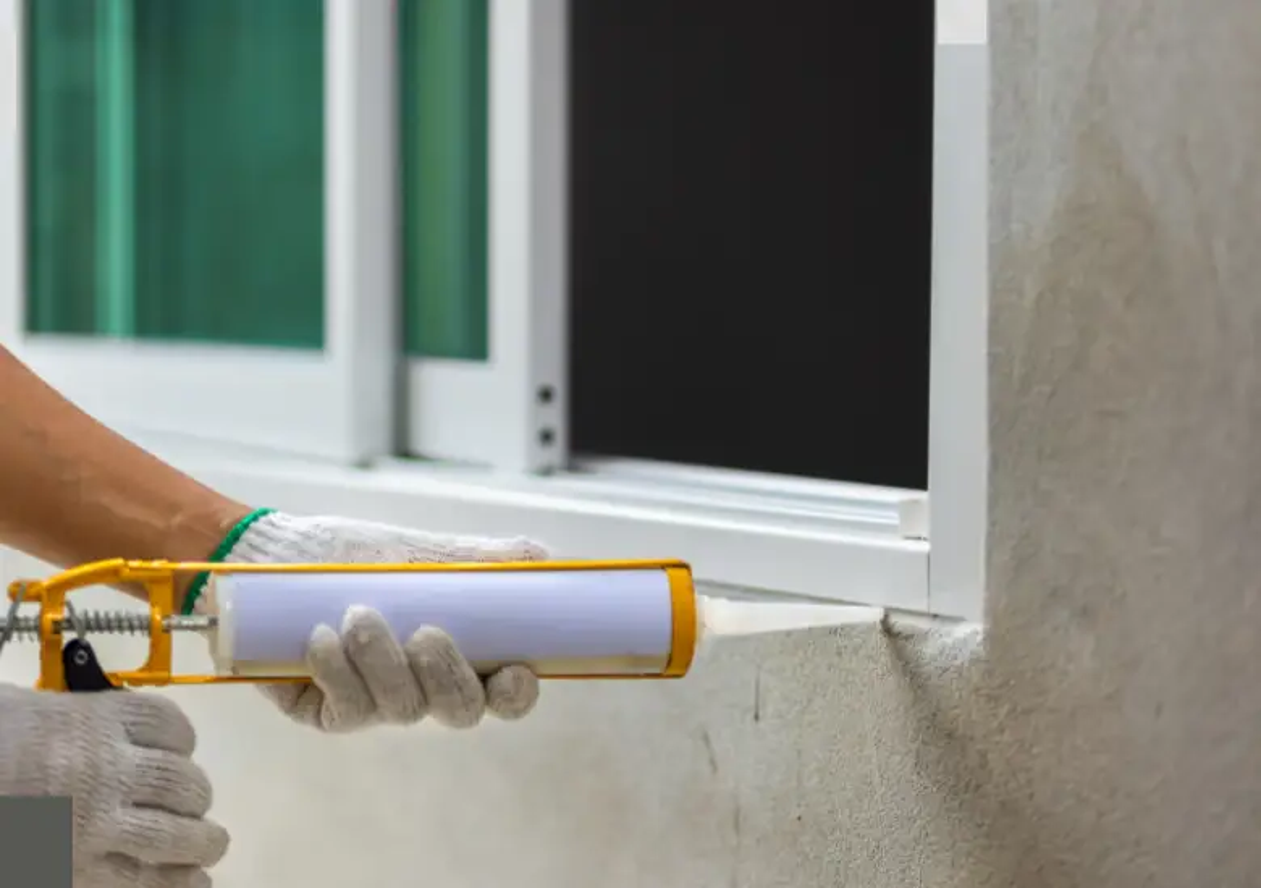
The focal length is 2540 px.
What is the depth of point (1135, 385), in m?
1.16
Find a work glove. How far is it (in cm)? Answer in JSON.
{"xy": [369, 642], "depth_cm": 109.5}
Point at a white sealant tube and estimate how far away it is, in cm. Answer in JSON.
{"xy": [501, 615], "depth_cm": 111.9}
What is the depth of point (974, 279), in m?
1.22
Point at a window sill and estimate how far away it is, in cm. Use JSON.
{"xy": [616, 520], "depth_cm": 139.7}
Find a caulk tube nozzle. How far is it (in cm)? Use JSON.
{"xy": [773, 617], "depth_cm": 129.2}
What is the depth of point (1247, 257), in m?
1.13
